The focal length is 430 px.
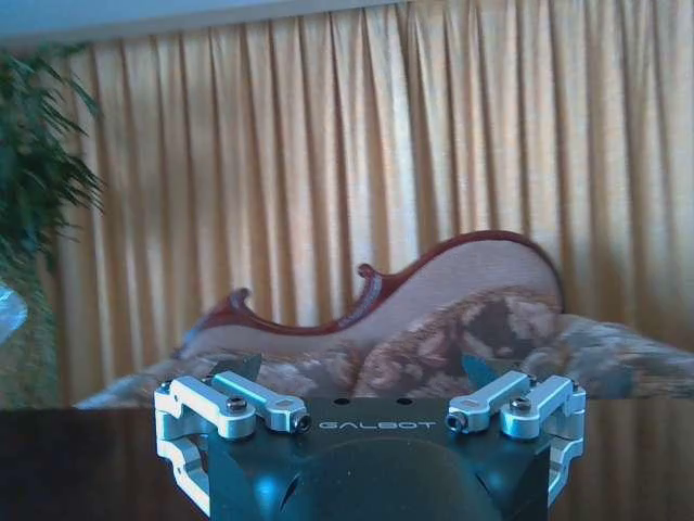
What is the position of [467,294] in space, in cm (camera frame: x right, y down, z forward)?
(46.5, 11.6, 157.4)

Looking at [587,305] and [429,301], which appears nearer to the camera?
[429,301]

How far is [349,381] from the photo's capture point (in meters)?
1.607

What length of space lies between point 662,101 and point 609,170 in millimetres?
433

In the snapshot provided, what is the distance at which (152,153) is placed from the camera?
248.5 cm

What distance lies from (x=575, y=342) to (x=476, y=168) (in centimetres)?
120.8

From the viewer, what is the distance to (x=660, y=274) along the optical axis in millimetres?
2220

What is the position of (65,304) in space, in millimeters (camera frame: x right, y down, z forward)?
(-1685, 251, 2564)

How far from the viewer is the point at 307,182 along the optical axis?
7.827 feet

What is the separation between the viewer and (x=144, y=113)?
97.52 inches

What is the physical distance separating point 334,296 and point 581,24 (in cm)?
196.2

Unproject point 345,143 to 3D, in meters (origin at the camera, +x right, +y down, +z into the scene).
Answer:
(0.017, -0.661, 2.351)

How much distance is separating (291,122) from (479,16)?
3.839ft

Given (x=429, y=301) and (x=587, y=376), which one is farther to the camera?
(x=429, y=301)

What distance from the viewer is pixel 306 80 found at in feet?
7.772

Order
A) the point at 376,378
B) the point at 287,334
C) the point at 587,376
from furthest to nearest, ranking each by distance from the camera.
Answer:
the point at 287,334, the point at 376,378, the point at 587,376

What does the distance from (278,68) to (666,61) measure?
6.723ft

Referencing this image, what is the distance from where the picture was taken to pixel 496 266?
1712 millimetres

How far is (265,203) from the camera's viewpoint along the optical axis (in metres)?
2.423

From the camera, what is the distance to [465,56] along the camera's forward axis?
2298mm

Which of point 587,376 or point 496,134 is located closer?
point 587,376

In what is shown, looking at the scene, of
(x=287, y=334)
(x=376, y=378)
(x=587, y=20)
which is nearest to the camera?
(x=376, y=378)

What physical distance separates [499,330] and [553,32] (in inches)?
68.84
